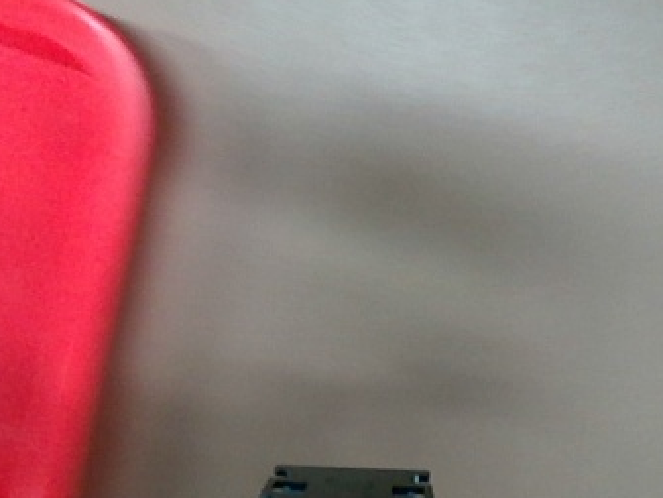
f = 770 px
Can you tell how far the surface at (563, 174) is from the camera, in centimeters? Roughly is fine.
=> approximately 26 centimeters
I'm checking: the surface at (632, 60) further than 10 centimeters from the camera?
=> yes
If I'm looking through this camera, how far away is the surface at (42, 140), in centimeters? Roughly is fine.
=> approximately 28 centimeters
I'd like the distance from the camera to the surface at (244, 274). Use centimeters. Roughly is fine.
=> approximately 28 centimeters
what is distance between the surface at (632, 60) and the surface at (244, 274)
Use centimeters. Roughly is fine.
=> approximately 16 centimeters
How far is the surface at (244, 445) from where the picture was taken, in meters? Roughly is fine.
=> approximately 0.30 meters
